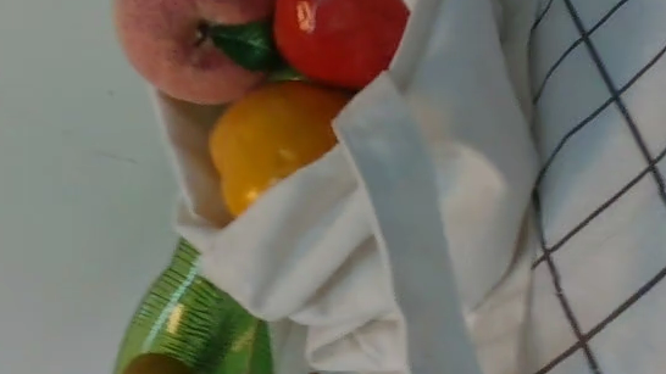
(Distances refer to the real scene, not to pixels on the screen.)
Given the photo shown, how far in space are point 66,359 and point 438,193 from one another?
1.513 feet

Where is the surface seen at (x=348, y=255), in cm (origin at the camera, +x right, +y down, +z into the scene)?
(0.6, 2.5, 41.2)

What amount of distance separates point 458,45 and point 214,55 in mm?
121

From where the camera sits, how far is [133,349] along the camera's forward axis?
2.186ft

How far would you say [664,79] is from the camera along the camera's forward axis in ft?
1.267

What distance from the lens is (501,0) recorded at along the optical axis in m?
0.474

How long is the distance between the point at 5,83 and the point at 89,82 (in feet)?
0.153

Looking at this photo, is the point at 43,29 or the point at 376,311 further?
the point at 43,29

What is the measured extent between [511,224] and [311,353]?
11.0 cm

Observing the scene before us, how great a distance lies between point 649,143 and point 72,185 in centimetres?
38.3

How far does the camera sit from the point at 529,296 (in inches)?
15.62

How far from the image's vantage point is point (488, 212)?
0.391 metres

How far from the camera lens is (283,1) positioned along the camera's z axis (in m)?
0.453

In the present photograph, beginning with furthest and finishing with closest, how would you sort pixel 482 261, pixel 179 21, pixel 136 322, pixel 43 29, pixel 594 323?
pixel 136 322, pixel 43 29, pixel 179 21, pixel 482 261, pixel 594 323

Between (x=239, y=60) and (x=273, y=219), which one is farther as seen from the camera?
(x=239, y=60)

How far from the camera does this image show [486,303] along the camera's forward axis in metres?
0.406

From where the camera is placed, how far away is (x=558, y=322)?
380 mm

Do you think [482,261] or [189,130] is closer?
[482,261]

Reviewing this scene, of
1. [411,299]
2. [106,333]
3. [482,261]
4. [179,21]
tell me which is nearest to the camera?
[411,299]

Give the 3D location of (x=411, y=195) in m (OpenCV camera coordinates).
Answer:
(0.025, 0.003, 0.349)

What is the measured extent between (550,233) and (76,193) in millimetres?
348

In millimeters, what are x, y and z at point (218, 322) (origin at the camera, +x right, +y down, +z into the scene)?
(-66, 78, 636)

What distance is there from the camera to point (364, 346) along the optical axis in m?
0.445
